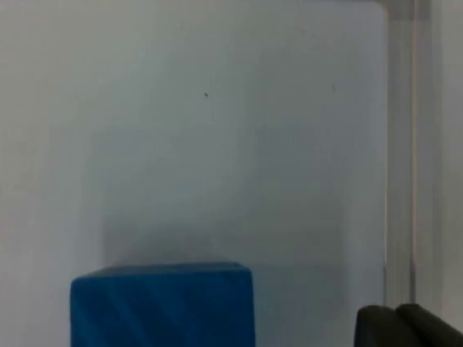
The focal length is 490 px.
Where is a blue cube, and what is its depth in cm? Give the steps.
Location: (166, 326)
Endpoints: (71, 325), (253, 325)
Size in pixels = 253 - 71 = 182 px
Physical size ~ 5.0 cm
Distance from the camera = focal length * physical size / size in pixels = 490 * 5.0 / 182 = 13.5 cm
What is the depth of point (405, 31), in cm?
20.2
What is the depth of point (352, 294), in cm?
19.0
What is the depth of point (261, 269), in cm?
19.1
